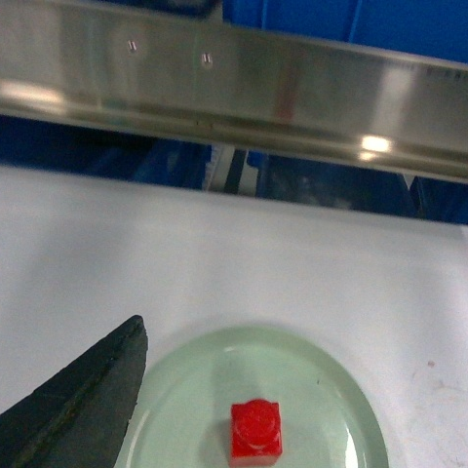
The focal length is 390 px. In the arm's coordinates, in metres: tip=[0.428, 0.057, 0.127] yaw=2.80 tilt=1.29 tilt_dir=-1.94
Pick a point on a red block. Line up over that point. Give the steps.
Red block: pixel (255, 428)
Going straight down, the gripper lands: below the picture
Offset right in the picture ≈ -0.004 m
Offset up in the picture ≈ 0.025 m
Picture right, in the arm's axes = (cos(yaw), sin(yaw)) = (cos(2.80), sin(2.80)) = (-0.942, 0.335)
Picture up, in the arm's axes = (-sin(yaw), cos(yaw)) = (-0.335, -0.942)
Move = offset right × picture right + offset up × picture up = -0.004 × (-0.942, 0.335) + 0.025 × (-0.335, -0.942) = (-0.005, -0.025) m
Goal = tip + move = (0.428, 0.057) + (-0.005, -0.025) = (0.423, 0.032) m
Length of the move = √((-0.005)² + (-0.025)²) = 0.025 m
Already lined up (within 0.02 m)? 0.025 ≥ 0.02, so no
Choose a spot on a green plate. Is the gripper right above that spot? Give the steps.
Green plate: pixel (345, 389)
Going straight down, the gripper lands: below the picture
Offset right in the picture ≈ 0.065 m
Offset up in the picture ≈ 0.072 m
Picture right, in the arm's axes = (cos(yaw), sin(yaw)) = (cos(2.80), sin(2.80)) = (-0.942, 0.335)
Picture up, in the arm's axes = (-sin(yaw), cos(yaw)) = (-0.335, -0.942)
Move = offset right × picture right + offset up × picture up = 0.065 × (-0.942, 0.335) + 0.072 × (-0.335, -0.942) = (-0.085, -0.046) m
Goal = tip + move = (0.428, 0.057) + (-0.085, -0.046) = (0.343, 0.011) m
Length of the move = √((-0.085)² + (-0.046)²) = 0.097 m
Lined up (within 0.02 m)? 0.097 ≥ 0.02, so no
